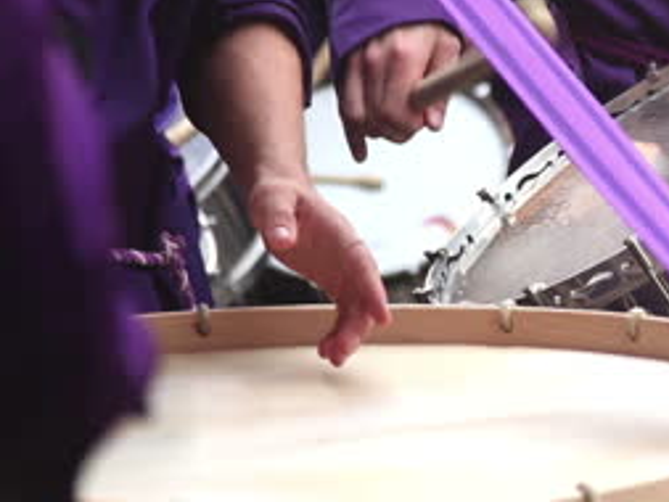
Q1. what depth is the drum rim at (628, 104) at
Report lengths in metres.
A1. 2.6 metres

